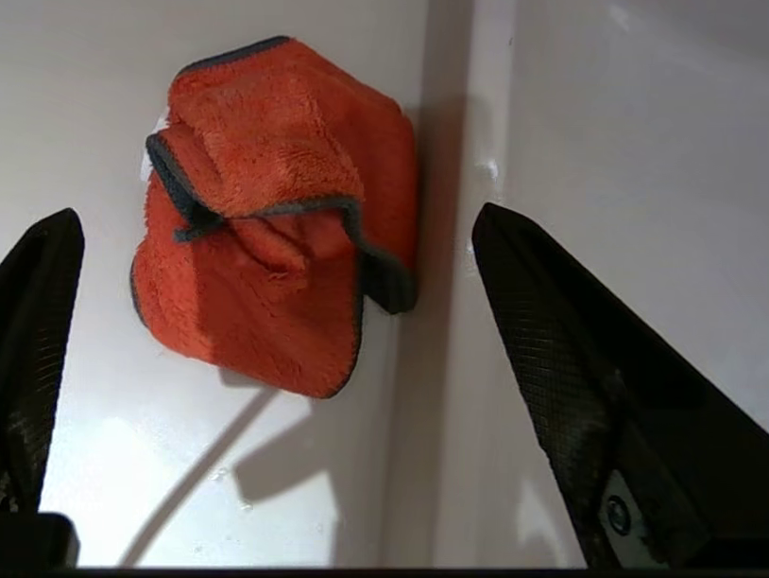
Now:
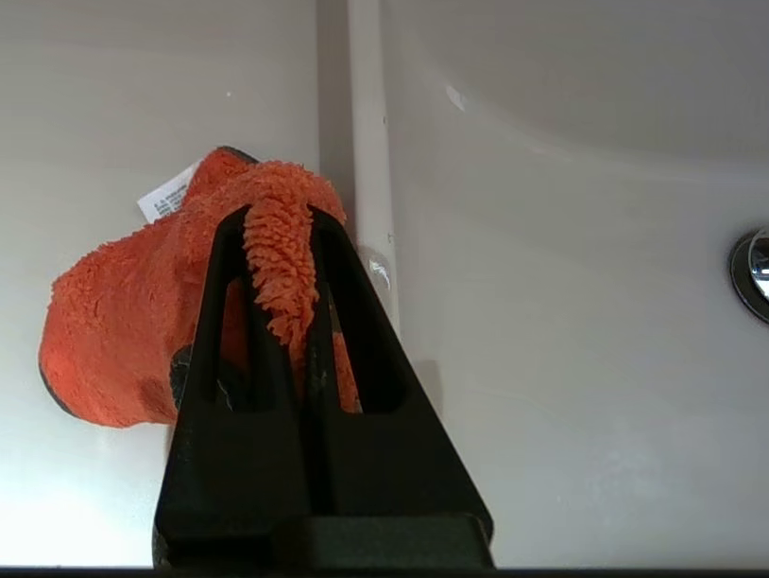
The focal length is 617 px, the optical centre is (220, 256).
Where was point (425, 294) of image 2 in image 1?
hidden
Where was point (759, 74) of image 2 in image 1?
out of view
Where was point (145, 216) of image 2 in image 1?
hidden
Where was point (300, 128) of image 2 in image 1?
[403, 34]
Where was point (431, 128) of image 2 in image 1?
[564, 35]
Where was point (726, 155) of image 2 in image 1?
out of view
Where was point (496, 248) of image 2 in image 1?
[622, 184]
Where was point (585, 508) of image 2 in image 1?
hidden
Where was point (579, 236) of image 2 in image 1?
[730, 172]
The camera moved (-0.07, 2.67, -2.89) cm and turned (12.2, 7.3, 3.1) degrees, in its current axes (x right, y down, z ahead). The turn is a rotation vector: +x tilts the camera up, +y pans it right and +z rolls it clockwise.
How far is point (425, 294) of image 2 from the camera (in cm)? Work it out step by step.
Same point in image 1: hidden, so can't triangulate
Depth ~ 33.6 cm
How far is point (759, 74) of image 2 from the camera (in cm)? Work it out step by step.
Same point in image 1: out of view, so can't triangulate
Depth ~ 34.9 cm
